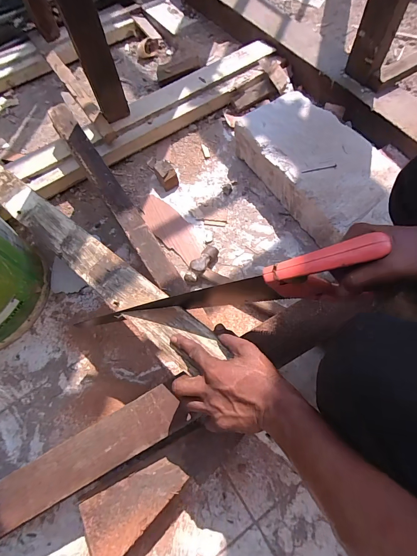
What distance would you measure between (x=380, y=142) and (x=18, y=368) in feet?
3.055

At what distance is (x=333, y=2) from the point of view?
3.329ft

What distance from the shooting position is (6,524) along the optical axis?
15.96 inches

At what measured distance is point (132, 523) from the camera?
417 millimetres

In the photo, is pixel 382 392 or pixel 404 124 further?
pixel 404 124

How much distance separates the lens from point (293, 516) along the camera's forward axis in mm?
473

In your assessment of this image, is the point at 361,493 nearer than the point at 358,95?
Yes

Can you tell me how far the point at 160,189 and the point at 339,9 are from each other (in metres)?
0.933

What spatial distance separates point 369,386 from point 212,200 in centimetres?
57.1

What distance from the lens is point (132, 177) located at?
76.7cm

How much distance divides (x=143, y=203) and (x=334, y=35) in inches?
33.53

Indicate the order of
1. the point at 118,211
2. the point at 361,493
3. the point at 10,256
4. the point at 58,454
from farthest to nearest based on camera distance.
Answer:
the point at 118,211 > the point at 10,256 > the point at 58,454 > the point at 361,493

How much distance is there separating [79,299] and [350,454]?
1.854 feet

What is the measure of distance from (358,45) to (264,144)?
0.318 meters

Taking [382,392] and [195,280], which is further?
[195,280]

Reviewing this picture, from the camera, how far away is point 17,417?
554 millimetres

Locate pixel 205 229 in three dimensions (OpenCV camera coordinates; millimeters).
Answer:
(-6, -113, 690)

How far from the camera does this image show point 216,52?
0.931 metres

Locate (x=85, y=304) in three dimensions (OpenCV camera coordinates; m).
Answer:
(-0.263, 0.056, 0.633)

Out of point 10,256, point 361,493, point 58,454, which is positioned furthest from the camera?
point 10,256

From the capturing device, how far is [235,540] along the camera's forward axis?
0.463m

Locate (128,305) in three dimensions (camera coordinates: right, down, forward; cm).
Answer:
(-12.4, 4.3, 45.6)

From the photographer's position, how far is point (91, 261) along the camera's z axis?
0.502 metres
